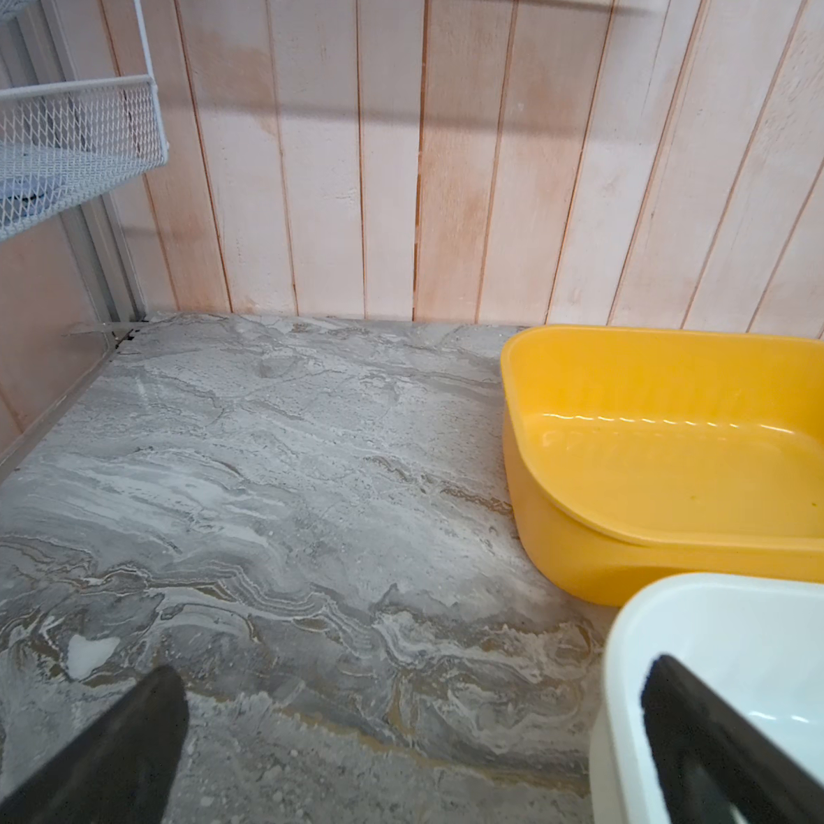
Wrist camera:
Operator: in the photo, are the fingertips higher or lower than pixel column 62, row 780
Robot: higher
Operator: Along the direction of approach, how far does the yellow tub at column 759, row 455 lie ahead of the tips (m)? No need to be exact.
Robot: about 0.20 meters
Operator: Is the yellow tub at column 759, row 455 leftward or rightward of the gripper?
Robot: right
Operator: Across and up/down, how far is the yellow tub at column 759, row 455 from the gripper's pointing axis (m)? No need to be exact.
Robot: 0.23 meters right, then 0.07 meters down
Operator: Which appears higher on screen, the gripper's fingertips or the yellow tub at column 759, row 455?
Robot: the yellow tub at column 759, row 455
